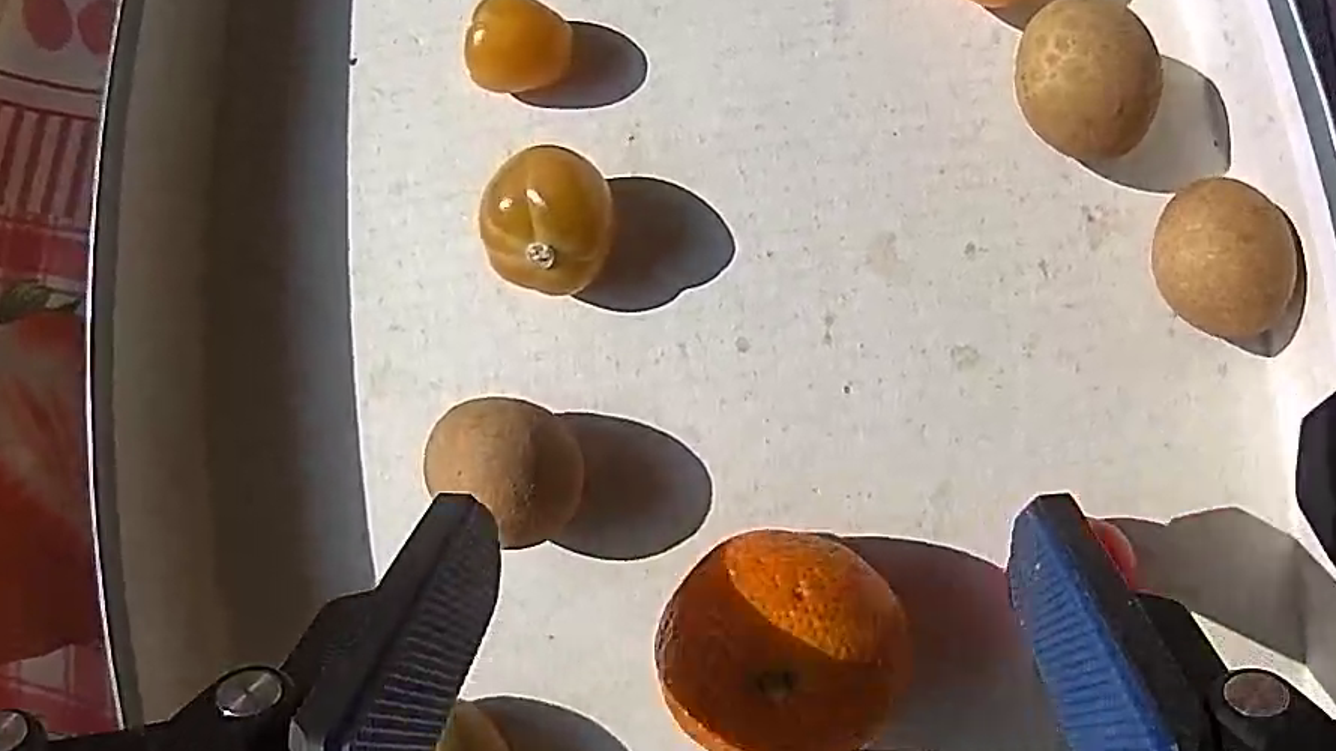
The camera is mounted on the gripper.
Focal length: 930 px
Which way should the white tray seen at column 890, row 316 be pushed to move it toward the middle of the photo, left or right? Answer: left
For someone being photographed and looking back at this camera, is the white tray seen at column 890, row 316 on their left or right? Answer: left
